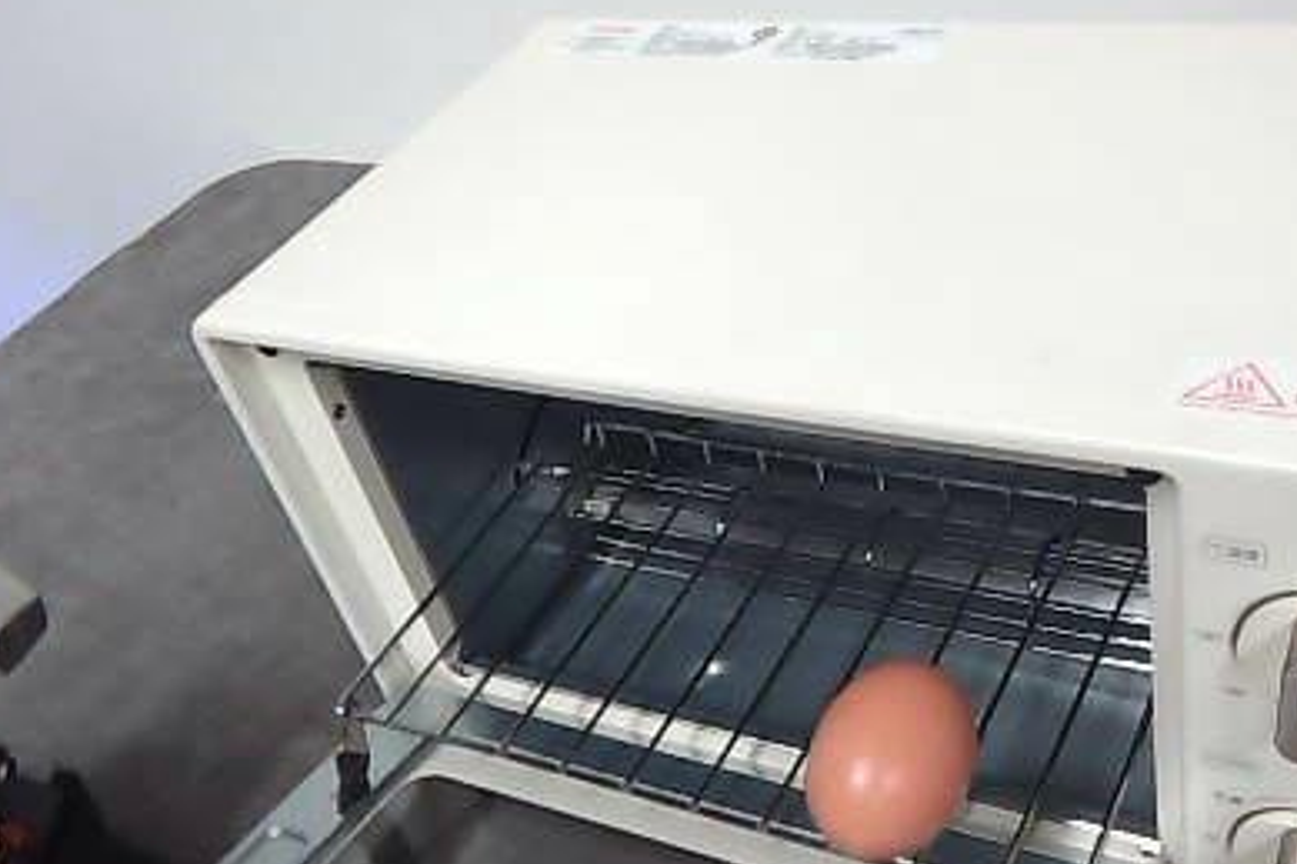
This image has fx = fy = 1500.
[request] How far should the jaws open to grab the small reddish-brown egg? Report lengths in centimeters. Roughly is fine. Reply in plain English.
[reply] Looks like 4 cm.
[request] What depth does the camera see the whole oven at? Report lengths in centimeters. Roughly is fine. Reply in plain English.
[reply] It's roughly 40 cm from the lens.
